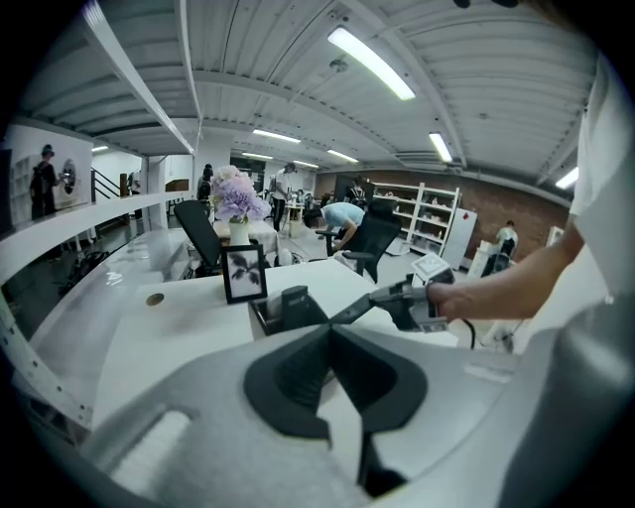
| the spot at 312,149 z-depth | 455 cm |
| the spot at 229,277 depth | 35 cm |
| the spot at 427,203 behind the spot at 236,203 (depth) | 324 cm |
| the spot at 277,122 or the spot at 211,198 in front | the spot at 211,198 |
